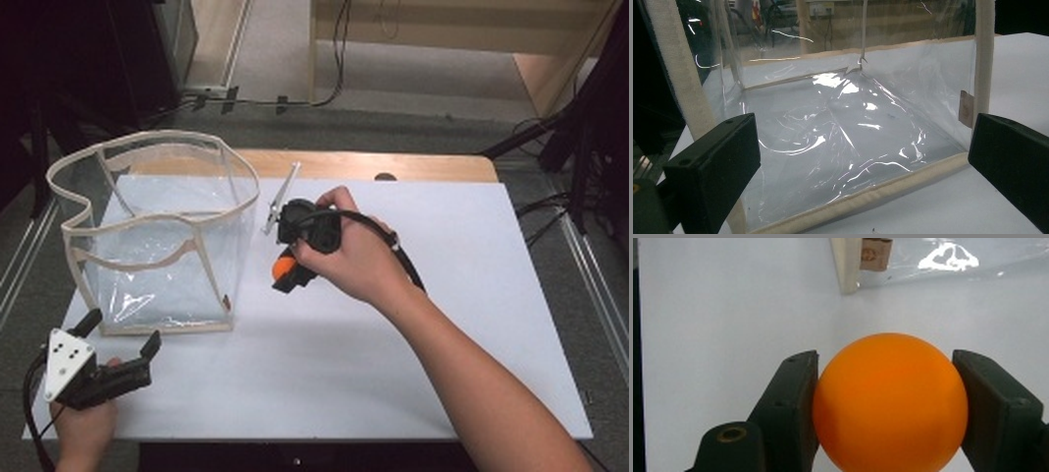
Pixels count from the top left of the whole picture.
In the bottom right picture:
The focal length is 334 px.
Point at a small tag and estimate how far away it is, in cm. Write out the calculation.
Location: (872, 249)
Edge pixels: (861, 252), (888, 255)
Size in the image = sqrt((888 - 861)^2 + (255 - 252)^2) = 27 px
True size: about 1.6 cm
Depth = focal length * true size / size in the image = 334 * 1.6 / 27 = 19.8 cm
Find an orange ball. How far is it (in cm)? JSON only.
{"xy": [889, 410], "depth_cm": 8.6}
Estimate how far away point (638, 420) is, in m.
0.344
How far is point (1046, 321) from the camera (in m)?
0.227
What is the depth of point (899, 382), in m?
0.088
